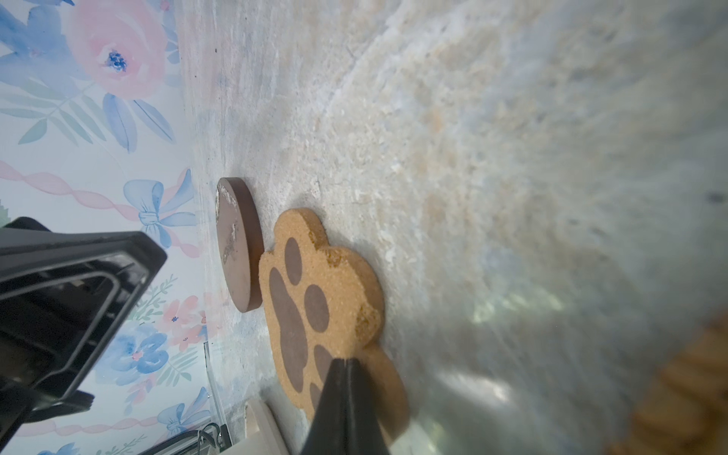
As the crow flies, the dark brown disc coaster at pixel (240,243) to the paw-shaped coaster at pixel (323,307) is 11.2 centimeters.
The spot at pixel (93,354) and the spot at pixel (227,339) sit about 27.4 centimeters from each other.
The distance between the lens and the paw-shaped coaster at pixel (323,307) is 11.0 centimeters.
The distance between the lens and the dark brown disc coaster at pixel (240,243) is 19.4 centimeters.
From the lens, the spot at pixel (136,62) is about 43.0 centimeters away.
Going straight from the spot at pixel (47,94) to the spot at pixel (307,105) covers 52.8 centimeters.
